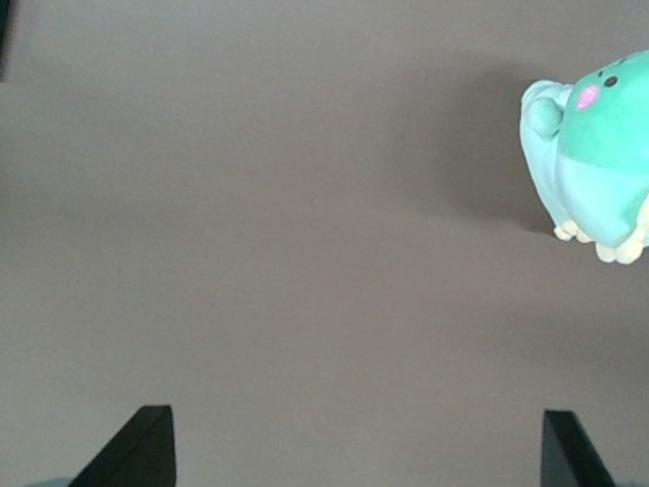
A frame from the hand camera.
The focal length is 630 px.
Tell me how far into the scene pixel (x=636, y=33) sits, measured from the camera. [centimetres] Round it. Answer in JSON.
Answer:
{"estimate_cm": 47}
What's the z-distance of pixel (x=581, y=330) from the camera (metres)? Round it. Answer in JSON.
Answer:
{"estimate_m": 0.55}
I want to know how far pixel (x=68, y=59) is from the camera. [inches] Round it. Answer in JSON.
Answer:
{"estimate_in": 22}
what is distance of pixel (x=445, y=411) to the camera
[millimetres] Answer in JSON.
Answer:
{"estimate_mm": 594}
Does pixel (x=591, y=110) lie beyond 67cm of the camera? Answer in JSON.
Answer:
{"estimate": false}
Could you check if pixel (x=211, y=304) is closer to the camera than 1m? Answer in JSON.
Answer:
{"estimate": true}
